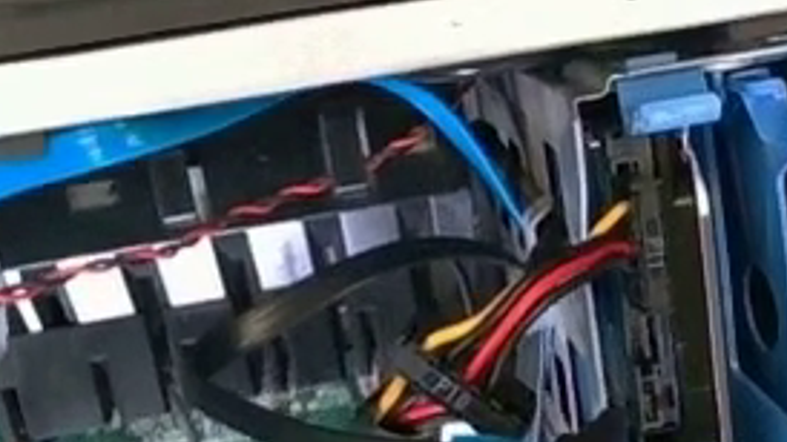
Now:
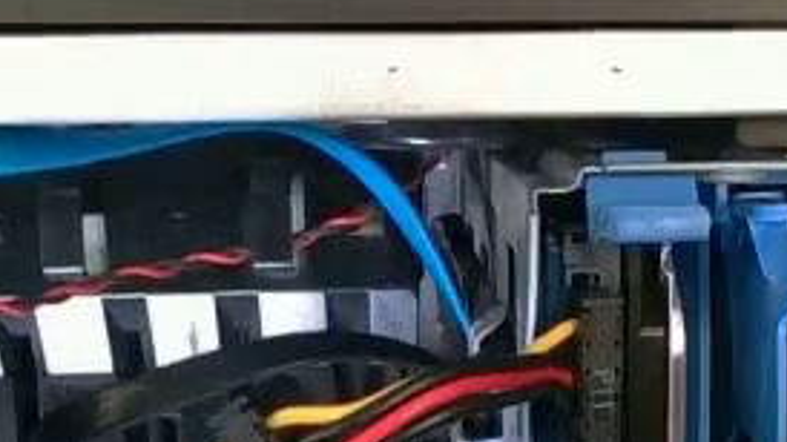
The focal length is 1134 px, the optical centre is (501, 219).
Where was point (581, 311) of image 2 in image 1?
[630, 195]
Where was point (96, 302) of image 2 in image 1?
[207, 241]
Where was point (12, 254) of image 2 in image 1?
[131, 210]
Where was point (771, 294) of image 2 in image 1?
[767, 152]
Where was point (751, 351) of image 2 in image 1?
[755, 199]
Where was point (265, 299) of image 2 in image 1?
[345, 218]
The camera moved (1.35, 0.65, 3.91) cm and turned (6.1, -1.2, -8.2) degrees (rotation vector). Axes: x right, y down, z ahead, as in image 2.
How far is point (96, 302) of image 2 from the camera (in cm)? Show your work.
In image 1: (207, 241)
Lens distortion: small
Corrected for the turn = (207, 241) rotated by (-6.1, 1.2, 8.2) degrees = (222, 321)
Disparity in x = 222 - 96 = 126 px
Pixels from centre = 222 - 501 = -279 px
Depth = (focal length * move right - pixels from centre * move ahead) / disparity = (1134 * 1.35 - (-279) * 3.91) / 126 = (1530.9 - (-1090.89)) / 126 = 2621.79 / 126 = 20.8 cm
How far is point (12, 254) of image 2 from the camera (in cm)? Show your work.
In image 1: (131, 210)
Lens distortion: small
Corrected for the turn = (131, 210) rotated by (-6.1, 1.2, 8.2) degrees = (153, 279)
Disparity in x = 153 - 12 = 141 px
Pixels from centre = 153 - 501 = -348 px
Depth = (focal length * move right - pixels from centre * move ahead) / disparity = (1134 * 1.35 - (-348) * 3.91) / 141 = (1530.9 - (-1360.68)) / 141 = 2891.58 / 141 = 20.5 cm
